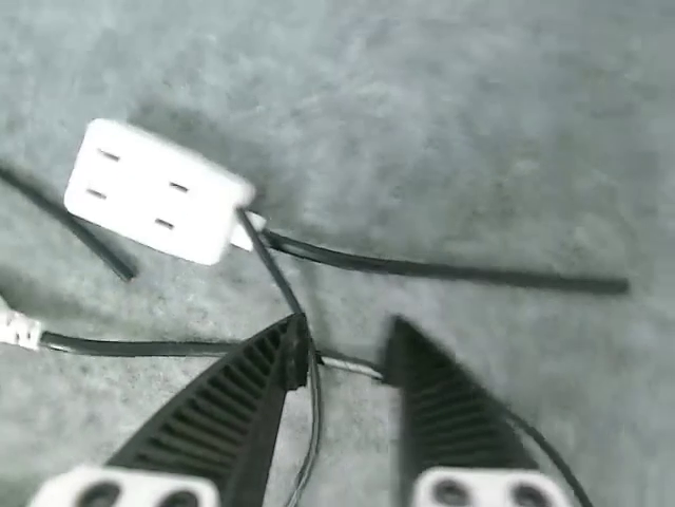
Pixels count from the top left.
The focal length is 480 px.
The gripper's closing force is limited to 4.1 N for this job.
Checking: how far is the socket at (158, 190) from my camera right now? (in cm) Round it. Use a full sentence. From the lens, the socket at (158, 190) is about 15 centimeters away.
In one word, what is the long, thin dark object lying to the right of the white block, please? Cable
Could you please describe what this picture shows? A gripper with two dark ribbed jaws is over a grey surface, where a white slotted block and several dark cables are lying.
Work out how far pixel (515, 168) is from the camera's viewpoint. (in cm) Round it. Tell me briefly. The range from the camera to pixel (515, 168) is 17 centimeters.
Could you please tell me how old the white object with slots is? Can't tell from the photo.
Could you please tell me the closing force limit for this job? The closing force limit is 4.1 N.
